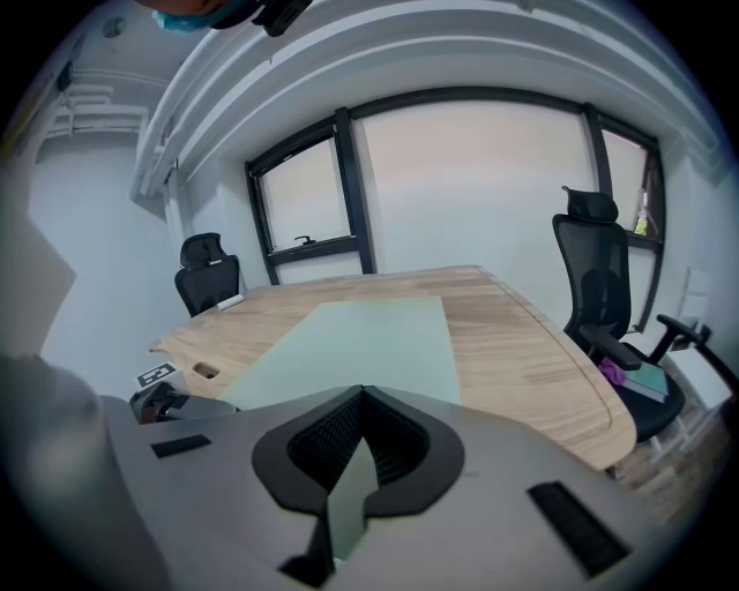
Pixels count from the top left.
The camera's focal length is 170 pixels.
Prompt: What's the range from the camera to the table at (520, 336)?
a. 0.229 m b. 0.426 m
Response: a.

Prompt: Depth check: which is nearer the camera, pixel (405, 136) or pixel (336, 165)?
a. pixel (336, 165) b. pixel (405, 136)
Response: b.

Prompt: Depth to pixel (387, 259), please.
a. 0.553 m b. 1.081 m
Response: b.

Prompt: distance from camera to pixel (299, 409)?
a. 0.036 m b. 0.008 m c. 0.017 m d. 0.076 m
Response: d.

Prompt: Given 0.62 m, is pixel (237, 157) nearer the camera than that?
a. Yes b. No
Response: b.

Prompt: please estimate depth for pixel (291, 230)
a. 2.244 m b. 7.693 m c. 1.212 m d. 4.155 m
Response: c.

